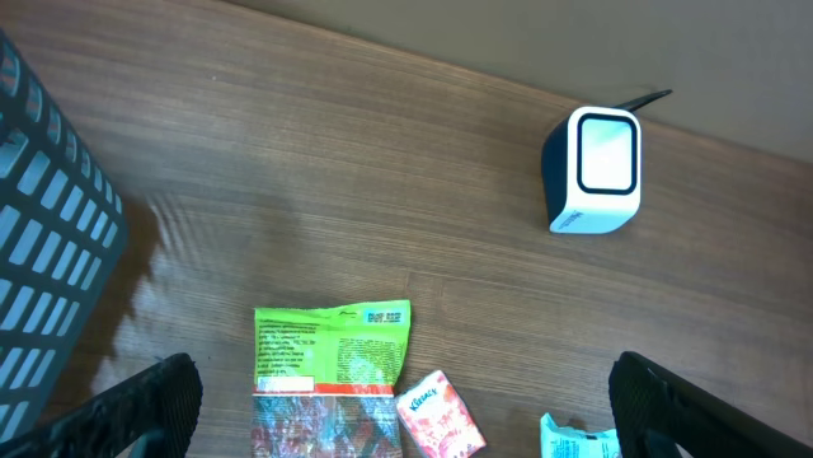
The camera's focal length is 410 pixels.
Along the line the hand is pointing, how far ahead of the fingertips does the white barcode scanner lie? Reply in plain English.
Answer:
Depth-wise, along the approach, the white barcode scanner lies in front of the fingers by 35.2 centimeters.
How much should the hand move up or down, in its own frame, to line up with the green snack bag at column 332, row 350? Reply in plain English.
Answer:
The up/down offset of the green snack bag at column 332, row 350 from the tool axis, in gripper coordinates, is 18.3 centimeters down.
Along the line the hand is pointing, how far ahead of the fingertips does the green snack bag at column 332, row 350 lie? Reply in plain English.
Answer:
Depth-wise, along the approach, the green snack bag lies in front of the fingers by 20.9 centimeters.
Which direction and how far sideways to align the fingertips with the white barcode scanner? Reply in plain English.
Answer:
The arm's lateral step to align the jaws with the white barcode scanner is 19.2 centimeters to the right.
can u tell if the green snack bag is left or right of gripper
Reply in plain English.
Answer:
In the photo, the green snack bag is found to the left of the gripper.
